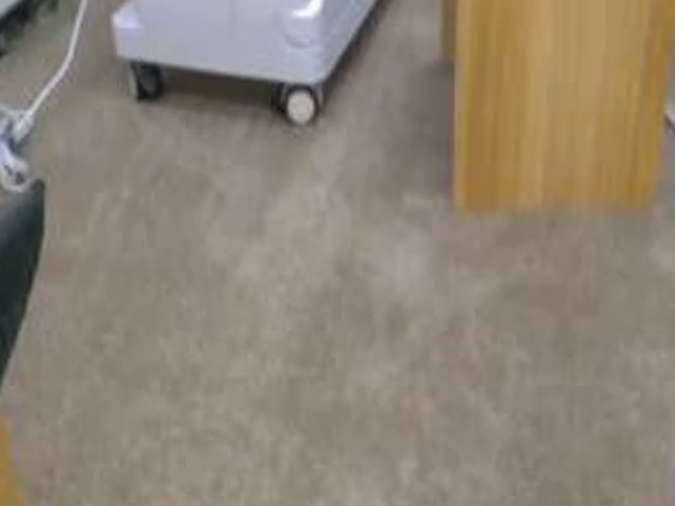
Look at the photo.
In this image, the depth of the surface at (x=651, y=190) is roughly 971 mm.
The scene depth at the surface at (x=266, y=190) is 1062 mm.
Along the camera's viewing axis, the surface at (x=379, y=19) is 1384 mm out.
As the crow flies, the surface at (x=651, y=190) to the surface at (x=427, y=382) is 347 mm.
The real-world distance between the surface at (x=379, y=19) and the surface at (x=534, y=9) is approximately 519 mm.
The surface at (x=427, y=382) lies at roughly 813 mm from the camera.
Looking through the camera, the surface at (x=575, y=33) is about 901 mm away.
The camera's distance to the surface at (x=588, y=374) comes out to 806 mm.
